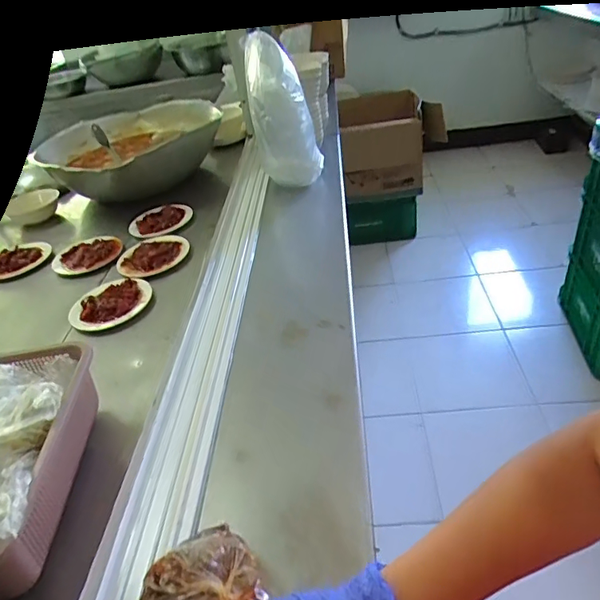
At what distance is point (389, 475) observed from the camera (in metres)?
1.75

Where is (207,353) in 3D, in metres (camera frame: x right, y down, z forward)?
(-0.134, 0.078, 0.693)

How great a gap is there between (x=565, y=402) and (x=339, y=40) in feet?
4.92

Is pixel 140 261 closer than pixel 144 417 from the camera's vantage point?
No

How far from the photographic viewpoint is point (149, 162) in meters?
1.08

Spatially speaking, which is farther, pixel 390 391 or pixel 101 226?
pixel 390 391

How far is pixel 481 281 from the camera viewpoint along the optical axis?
2378mm

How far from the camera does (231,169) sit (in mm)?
1410

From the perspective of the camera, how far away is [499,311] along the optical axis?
2436 millimetres

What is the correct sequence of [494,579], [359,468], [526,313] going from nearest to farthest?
[494,579] < [359,468] < [526,313]

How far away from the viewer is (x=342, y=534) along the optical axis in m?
0.48

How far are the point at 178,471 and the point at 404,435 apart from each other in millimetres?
1323

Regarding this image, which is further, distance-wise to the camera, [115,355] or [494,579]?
[115,355]

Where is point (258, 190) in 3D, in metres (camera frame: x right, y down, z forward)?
(-0.100, -0.267, 1.164)

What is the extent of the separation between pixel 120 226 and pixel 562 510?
1159 millimetres

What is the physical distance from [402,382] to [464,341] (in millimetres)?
375

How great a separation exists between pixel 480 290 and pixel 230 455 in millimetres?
2084

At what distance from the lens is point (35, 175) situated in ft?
4.83

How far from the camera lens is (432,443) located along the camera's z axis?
1.74 meters

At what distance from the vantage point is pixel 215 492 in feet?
1.73

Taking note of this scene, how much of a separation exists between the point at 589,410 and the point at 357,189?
1359mm

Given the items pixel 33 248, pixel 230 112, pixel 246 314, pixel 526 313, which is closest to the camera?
pixel 246 314

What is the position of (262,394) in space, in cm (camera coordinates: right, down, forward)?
(-5.0, 12.6, 64.0)
